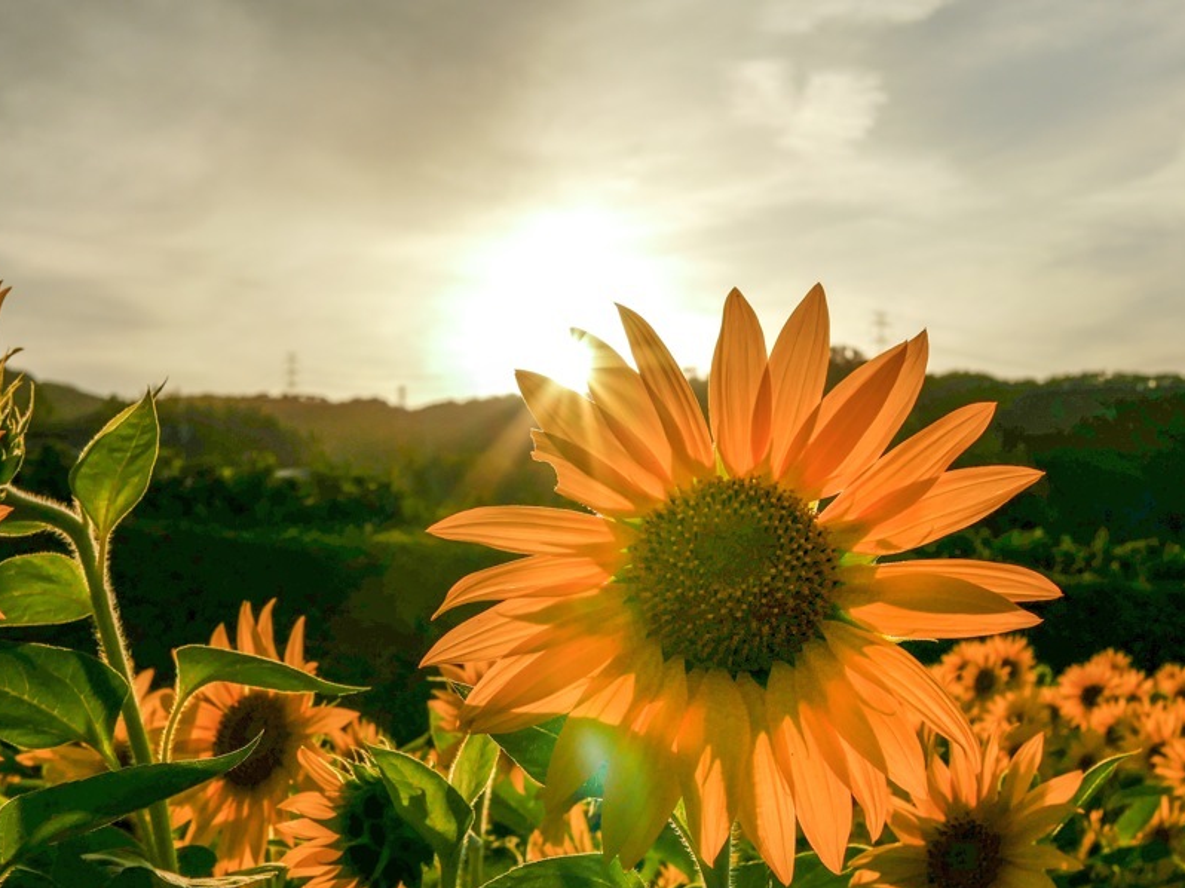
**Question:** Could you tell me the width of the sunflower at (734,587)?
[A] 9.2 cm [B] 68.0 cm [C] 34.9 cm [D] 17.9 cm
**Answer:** D

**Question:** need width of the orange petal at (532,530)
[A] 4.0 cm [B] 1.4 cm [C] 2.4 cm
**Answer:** B

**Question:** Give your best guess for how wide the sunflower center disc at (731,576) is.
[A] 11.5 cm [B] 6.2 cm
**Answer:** B

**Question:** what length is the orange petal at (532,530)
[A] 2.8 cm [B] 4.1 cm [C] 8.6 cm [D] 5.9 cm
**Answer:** D

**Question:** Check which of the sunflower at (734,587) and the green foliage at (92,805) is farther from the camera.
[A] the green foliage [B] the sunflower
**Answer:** B

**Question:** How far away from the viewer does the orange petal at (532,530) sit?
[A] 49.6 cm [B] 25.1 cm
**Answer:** A

